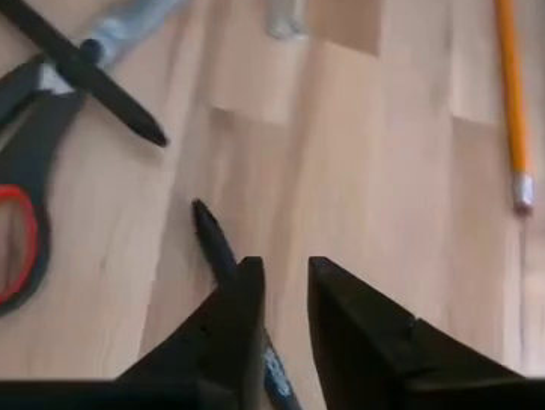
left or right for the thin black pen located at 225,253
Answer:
I'd say left.
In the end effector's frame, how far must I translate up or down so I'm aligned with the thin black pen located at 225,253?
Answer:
Move 1.4 inches down.
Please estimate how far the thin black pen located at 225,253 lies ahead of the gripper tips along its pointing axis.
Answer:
The thin black pen located at 225,253: 3.1 inches.
